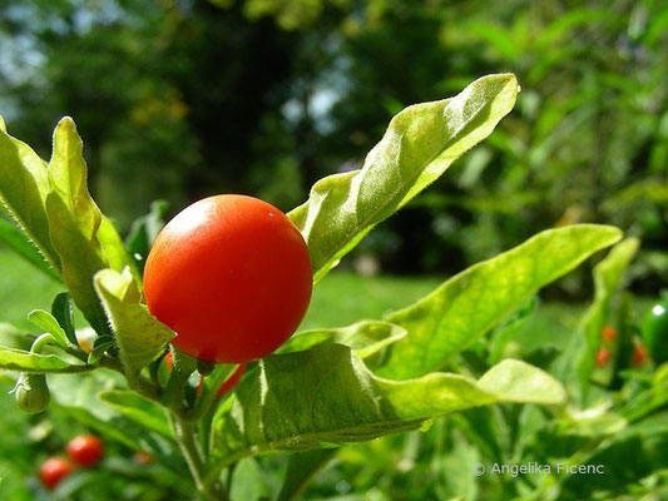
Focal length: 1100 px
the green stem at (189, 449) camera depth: 12 centimeters.
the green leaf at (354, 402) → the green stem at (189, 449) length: 3 centimeters.
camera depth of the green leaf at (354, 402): 10 centimeters.
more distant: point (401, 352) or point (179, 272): Point (401, 352).
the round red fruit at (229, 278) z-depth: 10 centimeters.
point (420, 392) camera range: 9 centimeters.
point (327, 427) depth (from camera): 10 centimeters.
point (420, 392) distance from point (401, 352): 3 centimeters.
